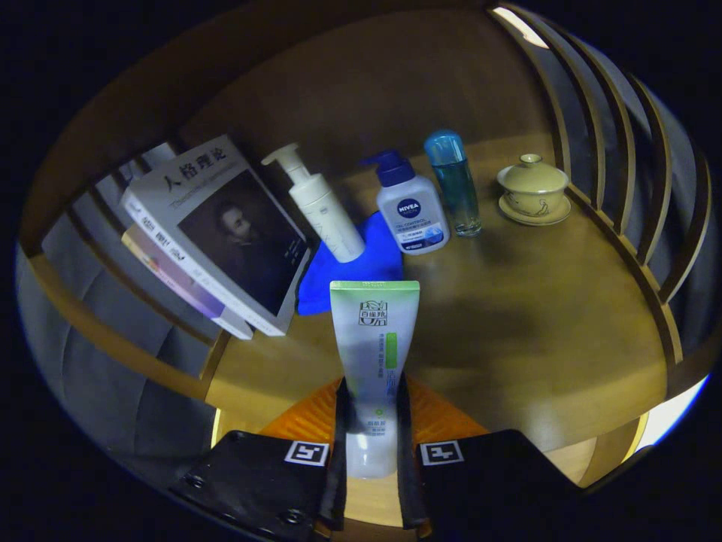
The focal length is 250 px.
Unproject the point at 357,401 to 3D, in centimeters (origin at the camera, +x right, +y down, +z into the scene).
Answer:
(-0.3, 7.8, 11.3)

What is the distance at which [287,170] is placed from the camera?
24.9 centimetres

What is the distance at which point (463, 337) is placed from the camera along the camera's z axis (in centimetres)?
18.8

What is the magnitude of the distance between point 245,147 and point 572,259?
453 mm

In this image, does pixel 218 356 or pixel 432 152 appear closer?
pixel 432 152

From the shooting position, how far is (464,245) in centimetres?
26.3

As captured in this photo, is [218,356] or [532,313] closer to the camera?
[532,313]

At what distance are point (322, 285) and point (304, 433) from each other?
9.00 inches

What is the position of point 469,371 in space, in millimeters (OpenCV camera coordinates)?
(84, 89, 164)

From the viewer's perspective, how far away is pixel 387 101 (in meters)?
0.232

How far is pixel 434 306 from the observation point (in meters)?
0.226

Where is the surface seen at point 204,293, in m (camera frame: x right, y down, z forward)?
(-0.202, 0.030, 0.270)

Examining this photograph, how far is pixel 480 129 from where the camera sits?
235mm

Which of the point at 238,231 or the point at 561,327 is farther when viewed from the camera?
the point at 238,231

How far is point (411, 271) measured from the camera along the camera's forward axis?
0.273 meters

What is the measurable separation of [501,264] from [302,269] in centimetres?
26.5

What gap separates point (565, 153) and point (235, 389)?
0.554 meters

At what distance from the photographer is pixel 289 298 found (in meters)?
0.316

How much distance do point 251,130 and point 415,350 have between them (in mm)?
387

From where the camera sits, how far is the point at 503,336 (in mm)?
169

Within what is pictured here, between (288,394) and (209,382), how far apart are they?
0.169 m

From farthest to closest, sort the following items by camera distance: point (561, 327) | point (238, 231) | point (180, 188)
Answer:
point (238, 231)
point (180, 188)
point (561, 327)

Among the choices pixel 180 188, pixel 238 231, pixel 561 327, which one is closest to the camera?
pixel 561 327
